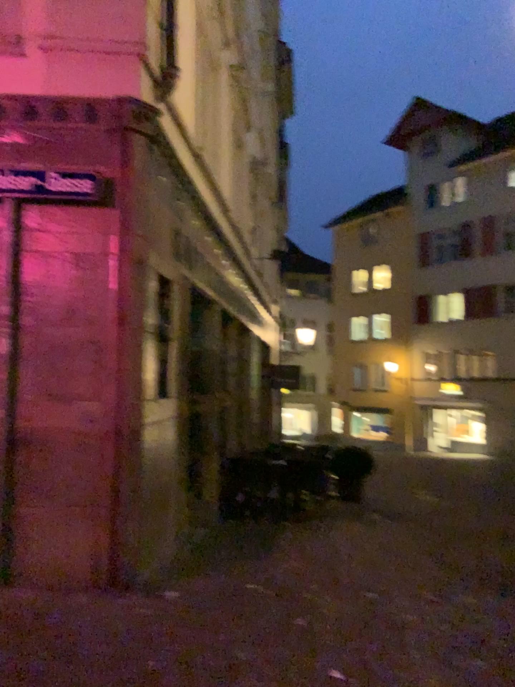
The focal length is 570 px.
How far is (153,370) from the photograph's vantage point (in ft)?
13.4

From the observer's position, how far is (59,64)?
13.7 feet

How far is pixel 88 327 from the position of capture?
4.03 meters

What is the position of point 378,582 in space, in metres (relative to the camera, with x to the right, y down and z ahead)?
(0.86, 1.75, 4.05)

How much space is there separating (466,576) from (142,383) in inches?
107

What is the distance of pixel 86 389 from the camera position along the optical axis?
4.00 m

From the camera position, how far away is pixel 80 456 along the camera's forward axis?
395 cm

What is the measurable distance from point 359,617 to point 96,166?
351cm

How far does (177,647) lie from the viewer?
288 cm

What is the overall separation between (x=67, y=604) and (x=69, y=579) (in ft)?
1.12

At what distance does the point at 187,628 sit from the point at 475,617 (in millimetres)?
1829

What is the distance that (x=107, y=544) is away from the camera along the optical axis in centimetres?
392

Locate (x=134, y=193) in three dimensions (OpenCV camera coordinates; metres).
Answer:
(-0.89, -1.04, 4.17)

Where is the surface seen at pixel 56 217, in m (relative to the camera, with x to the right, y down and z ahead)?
(-1.40, -0.83, 4.00)

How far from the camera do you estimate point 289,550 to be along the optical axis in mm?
4605

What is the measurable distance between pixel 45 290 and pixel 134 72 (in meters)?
1.77

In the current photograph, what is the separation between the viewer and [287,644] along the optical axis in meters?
3.01

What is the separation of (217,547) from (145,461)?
110cm
